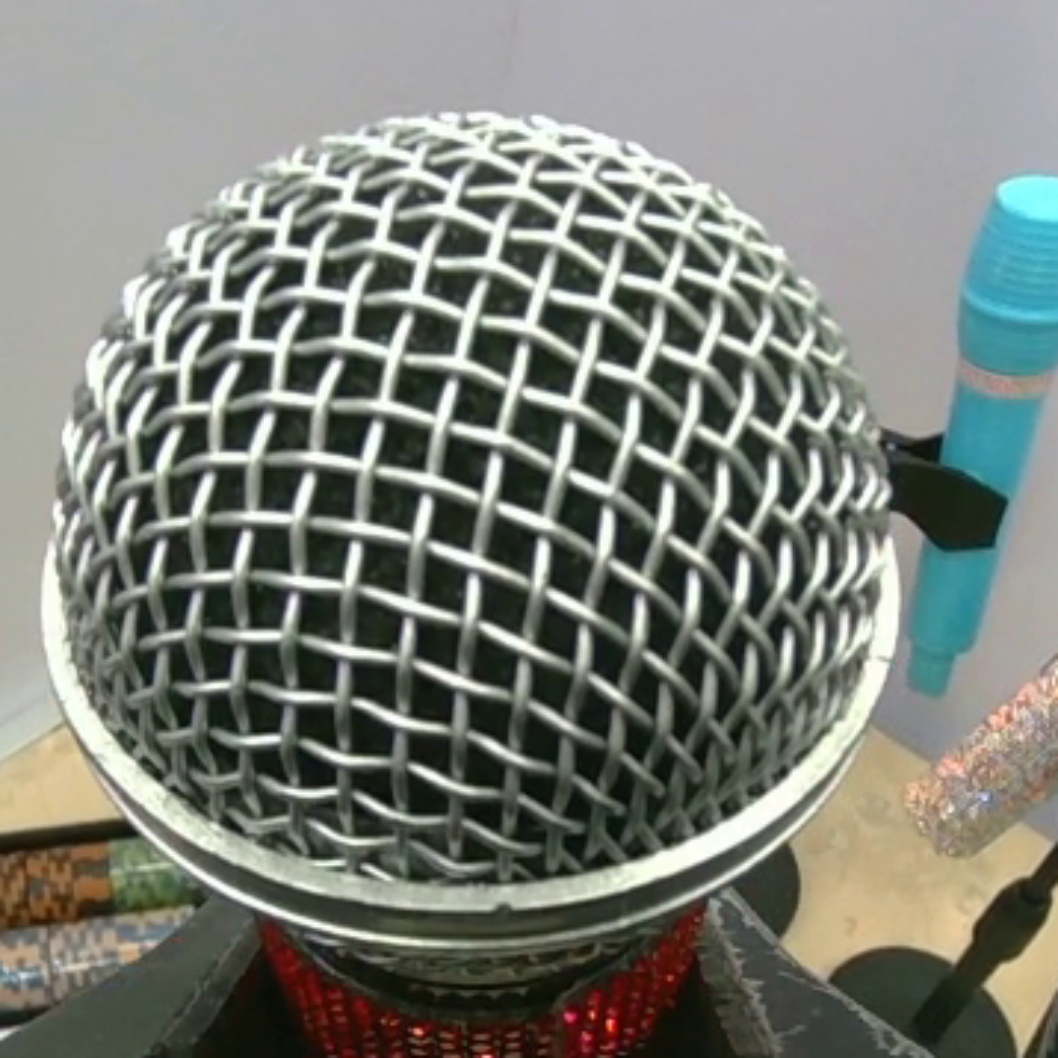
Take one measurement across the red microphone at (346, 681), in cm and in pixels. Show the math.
Physical size ≈ 4.4 cm
Opposite edges: (52, 556), (759, 856)
Size in the image = √((759 - 52)² + (856 - 556)²) = 768 px
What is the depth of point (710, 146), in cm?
73.4
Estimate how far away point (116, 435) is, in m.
0.070
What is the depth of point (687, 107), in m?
0.732
